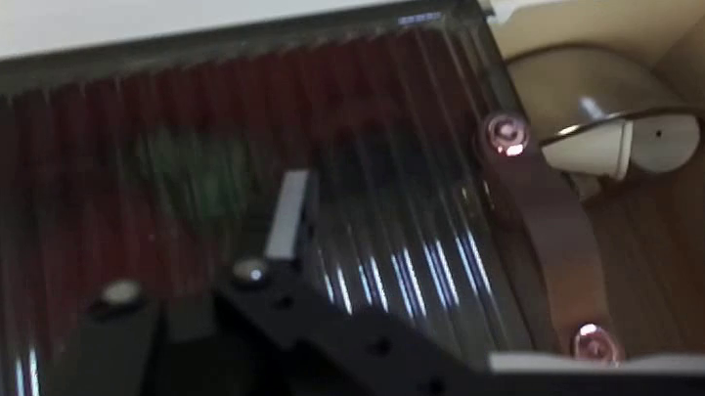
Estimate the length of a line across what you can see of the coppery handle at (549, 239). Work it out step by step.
Actual size ~ 3.0 cm
Opposite edges: (503, 256), (589, 225)
Size in the image = sqrt((589 - 503)**2 + (256 - 225)**2) = 91 px
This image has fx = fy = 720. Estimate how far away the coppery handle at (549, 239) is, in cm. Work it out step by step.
Depth = focal length * actual size / size in the image = 720 * 3.0 / 91 = 23.7 cm
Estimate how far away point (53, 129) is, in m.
0.243
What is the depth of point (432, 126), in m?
0.263
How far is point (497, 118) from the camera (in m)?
0.262
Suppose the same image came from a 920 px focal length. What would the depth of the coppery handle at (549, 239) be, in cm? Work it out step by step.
Depth = focal length * actual size / size in the image = 920 * 3.0 / 91 = 30.3 cm
